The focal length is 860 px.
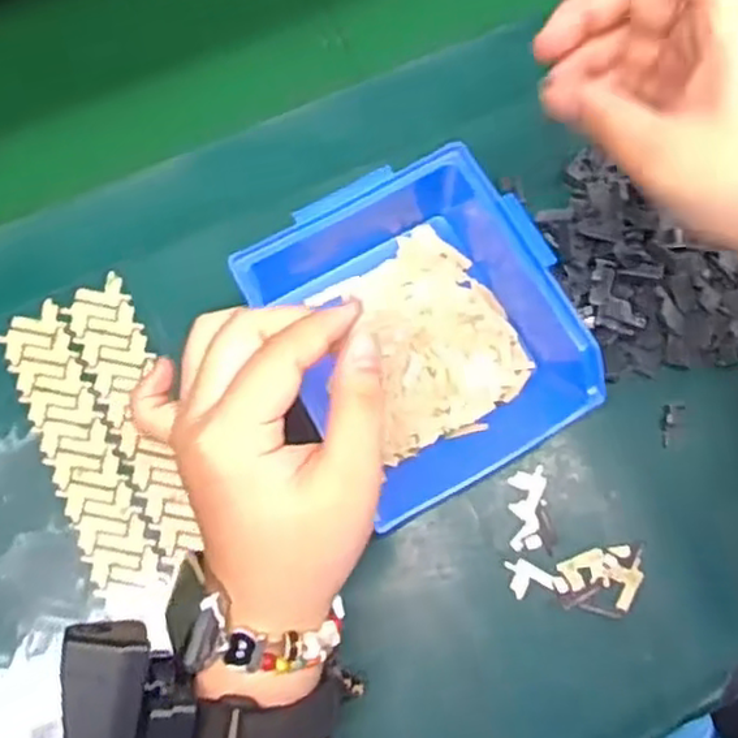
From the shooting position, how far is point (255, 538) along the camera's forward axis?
306mm

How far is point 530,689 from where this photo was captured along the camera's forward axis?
0.395m

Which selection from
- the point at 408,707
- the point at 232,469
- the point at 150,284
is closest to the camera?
the point at 232,469

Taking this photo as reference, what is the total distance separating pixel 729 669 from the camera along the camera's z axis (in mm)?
395

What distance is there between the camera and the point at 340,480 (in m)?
0.305

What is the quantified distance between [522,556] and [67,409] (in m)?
0.230

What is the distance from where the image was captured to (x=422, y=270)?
17.08 inches

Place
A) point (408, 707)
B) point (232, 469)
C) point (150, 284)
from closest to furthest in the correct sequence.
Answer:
point (232, 469) → point (408, 707) → point (150, 284)

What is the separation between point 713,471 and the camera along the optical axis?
1.363 feet

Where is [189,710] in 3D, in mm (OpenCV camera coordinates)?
(-61, 117, 303)

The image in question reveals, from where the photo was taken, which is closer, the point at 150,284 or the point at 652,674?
the point at 652,674

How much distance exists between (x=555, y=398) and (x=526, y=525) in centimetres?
6.3

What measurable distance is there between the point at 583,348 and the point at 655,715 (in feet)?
0.562

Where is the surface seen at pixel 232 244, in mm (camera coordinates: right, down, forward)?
(-69, -63, 433)

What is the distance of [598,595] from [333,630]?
0.144 m

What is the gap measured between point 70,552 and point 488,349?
0.219m

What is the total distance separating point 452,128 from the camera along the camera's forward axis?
0.439 meters

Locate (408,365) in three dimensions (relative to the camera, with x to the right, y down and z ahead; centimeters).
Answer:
(1.9, -0.2, 41.9)

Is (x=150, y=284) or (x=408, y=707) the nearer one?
(x=408, y=707)

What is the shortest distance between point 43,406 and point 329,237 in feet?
0.529

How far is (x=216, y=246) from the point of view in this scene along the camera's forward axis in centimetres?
43.3

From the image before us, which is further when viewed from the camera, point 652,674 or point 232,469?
point 652,674

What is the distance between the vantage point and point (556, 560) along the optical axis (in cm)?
40.9
